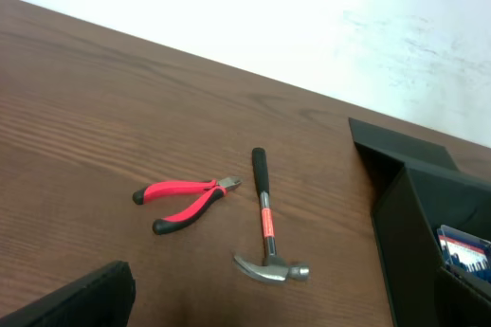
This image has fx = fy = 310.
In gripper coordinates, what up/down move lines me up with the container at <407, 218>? 10.0 cm down
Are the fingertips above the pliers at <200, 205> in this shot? no
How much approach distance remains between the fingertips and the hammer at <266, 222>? 17.9 cm
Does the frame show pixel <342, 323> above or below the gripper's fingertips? below
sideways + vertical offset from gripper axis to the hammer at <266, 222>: 1.7 cm left, 10.6 cm down
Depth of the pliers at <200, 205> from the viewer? 29.4 cm
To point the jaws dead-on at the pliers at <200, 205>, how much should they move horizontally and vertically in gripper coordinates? 8.0 cm left, 8.6 cm down
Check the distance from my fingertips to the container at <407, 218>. 23.6 cm
